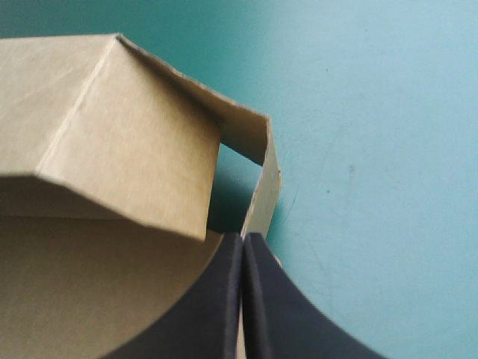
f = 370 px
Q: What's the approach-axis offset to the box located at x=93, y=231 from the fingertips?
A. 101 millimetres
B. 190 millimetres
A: B
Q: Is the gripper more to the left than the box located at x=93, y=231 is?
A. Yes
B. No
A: B
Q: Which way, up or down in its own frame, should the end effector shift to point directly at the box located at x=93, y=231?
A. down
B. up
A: A
